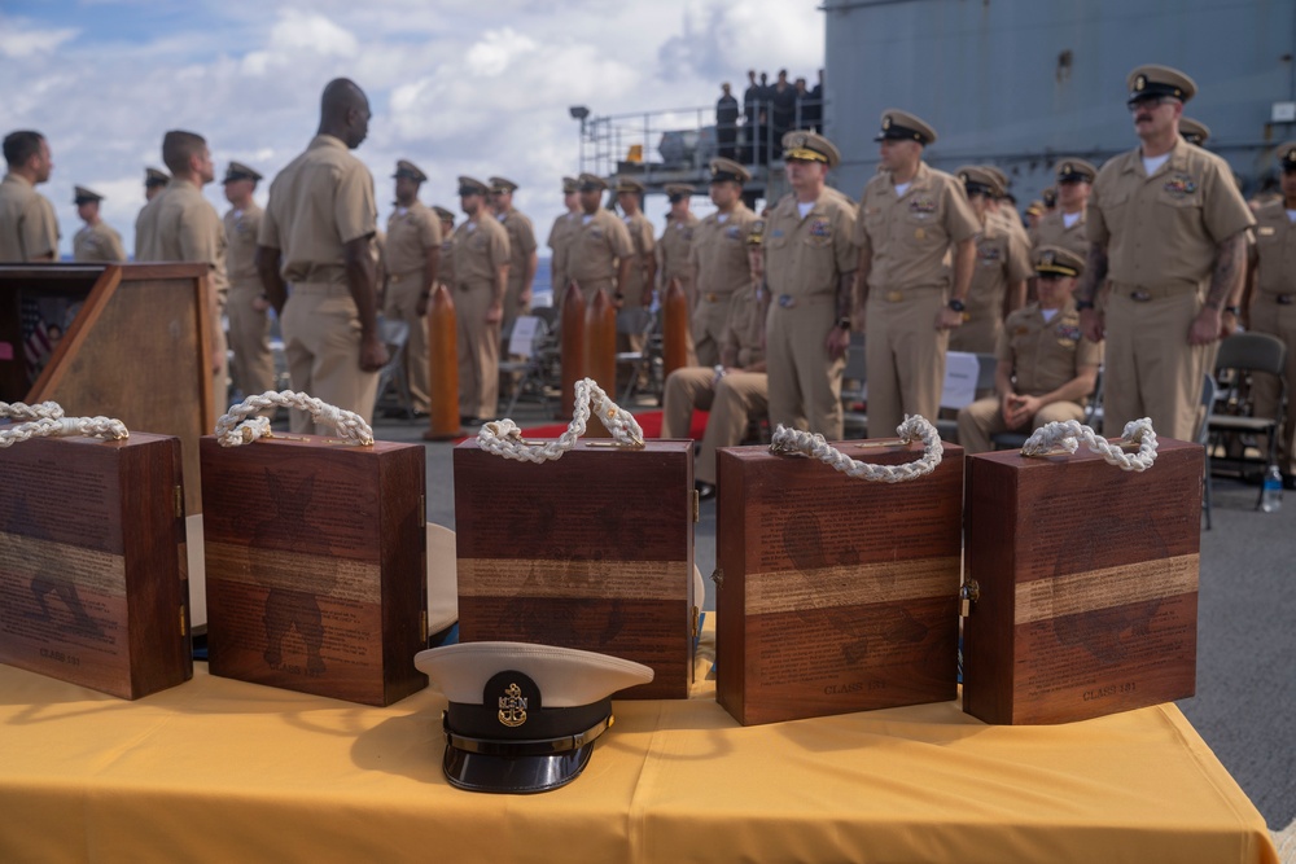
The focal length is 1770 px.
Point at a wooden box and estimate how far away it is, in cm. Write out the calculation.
Pixel: (1080, 583)
Opposite edges: (1036, 720), (1163, 438)
Size in the image = √((1163 - 1036)² + (720 - 438)²) = 309 px
True size ≈ 41.8 cm
Distance = focal length · true size / size in the image = 1770 · 41.8 / 309 = 239.4 cm
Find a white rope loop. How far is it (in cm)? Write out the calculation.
Pixel: (867, 469)
Opposite edges: (770, 448), (944, 455)
Size in the image = √((944 - 770)² + (455 - 448)²) = 174 px
True size ≈ 23.1 cm
Distance = focal length · true size / size in the image = 1770 · 23.1 / 174 = 235.0 cm
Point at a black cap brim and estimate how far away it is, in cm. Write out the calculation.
Pixel: (515, 770)
Opposite edges: (446, 772), (589, 762)
Size in the image = √((589 - 446)² + (772 - 762)²) = 143 px
True size ≈ 18.4 cm
Distance = focal length · true size / size in the image = 1770 · 18.4 / 143 = 227.7 cm
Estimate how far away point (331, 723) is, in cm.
241.2
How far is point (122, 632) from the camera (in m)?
2.45
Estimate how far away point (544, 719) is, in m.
2.29
